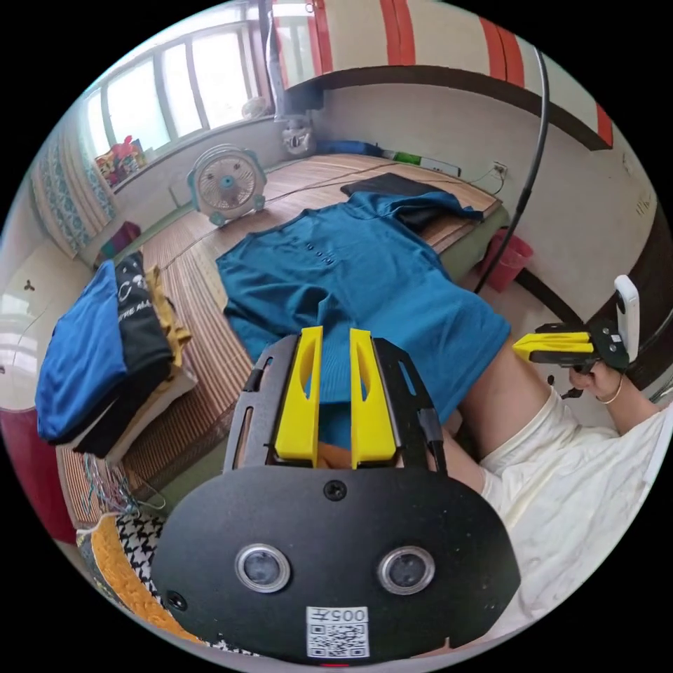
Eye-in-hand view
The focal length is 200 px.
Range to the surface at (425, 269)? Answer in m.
0.460
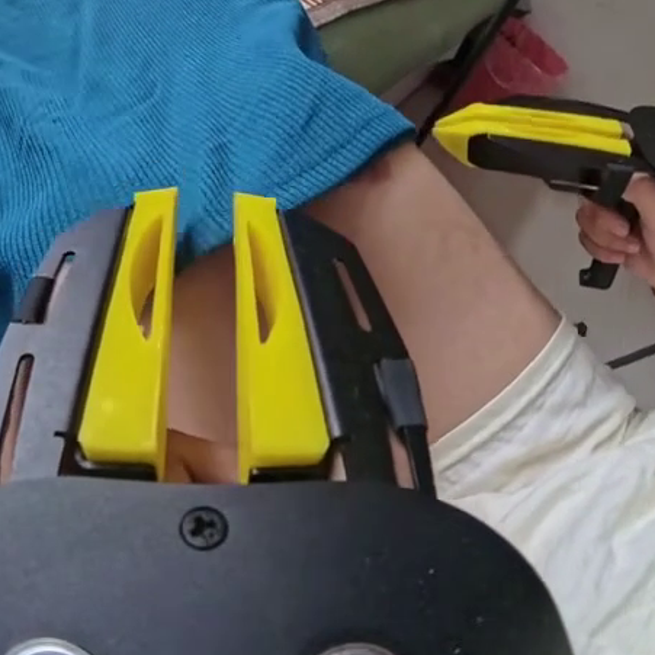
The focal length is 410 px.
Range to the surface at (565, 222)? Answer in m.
1.452
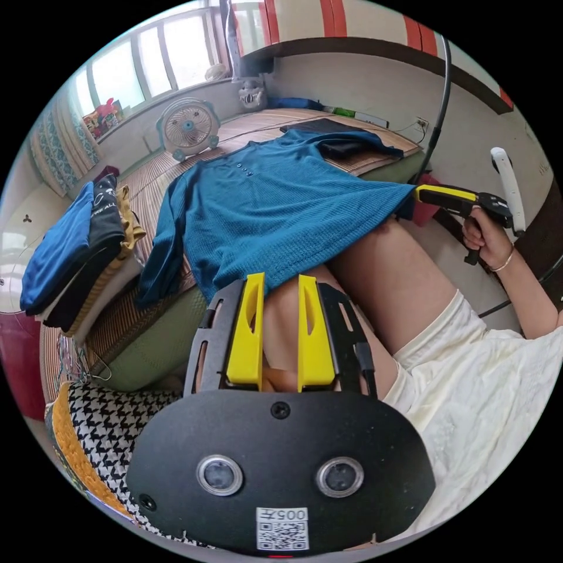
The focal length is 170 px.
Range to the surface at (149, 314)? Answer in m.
0.309
